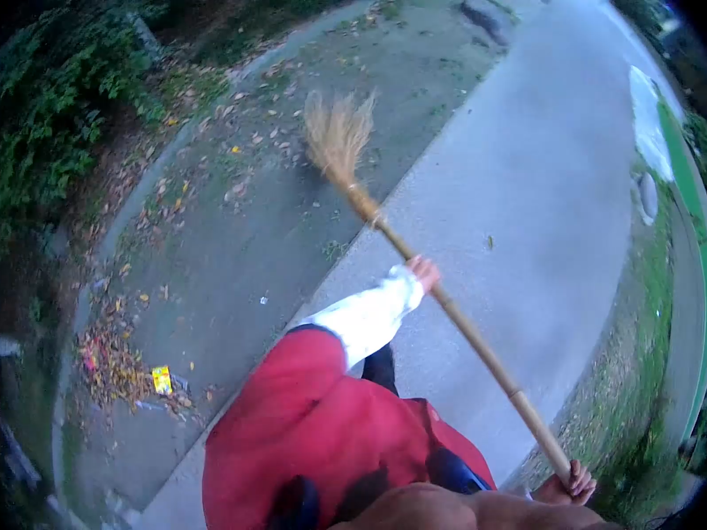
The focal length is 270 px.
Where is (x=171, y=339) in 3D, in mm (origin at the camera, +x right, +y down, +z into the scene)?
(-1018, 417, 1239)

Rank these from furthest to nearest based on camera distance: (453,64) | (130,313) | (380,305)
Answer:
1. (453,64)
2. (130,313)
3. (380,305)

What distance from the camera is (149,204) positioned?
3.898ft

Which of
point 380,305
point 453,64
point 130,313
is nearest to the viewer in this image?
point 380,305

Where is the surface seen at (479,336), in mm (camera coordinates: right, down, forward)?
(723, 404, 1394)

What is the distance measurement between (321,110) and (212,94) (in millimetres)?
699

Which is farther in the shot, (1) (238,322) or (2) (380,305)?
(1) (238,322)

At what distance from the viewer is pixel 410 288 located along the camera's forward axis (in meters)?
0.503

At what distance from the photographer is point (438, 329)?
1415 mm

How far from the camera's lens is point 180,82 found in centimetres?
115.0

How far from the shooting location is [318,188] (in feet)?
4.367

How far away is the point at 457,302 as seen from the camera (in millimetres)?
1306

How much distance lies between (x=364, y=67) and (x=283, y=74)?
0.519 meters

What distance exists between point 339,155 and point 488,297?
41.42 inches

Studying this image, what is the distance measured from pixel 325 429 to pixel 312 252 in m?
1.153

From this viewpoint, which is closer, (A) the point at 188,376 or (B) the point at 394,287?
(B) the point at 394,287

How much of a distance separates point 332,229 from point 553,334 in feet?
5.766

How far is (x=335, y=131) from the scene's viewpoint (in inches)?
46.77

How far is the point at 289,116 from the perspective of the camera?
133.3 cm

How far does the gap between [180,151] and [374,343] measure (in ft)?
4.859

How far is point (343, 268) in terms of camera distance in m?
1.323

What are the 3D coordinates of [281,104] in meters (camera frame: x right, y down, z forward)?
(-0.399, -0.917, 1.316)

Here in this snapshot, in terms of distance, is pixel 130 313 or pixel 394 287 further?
pixel 130 313
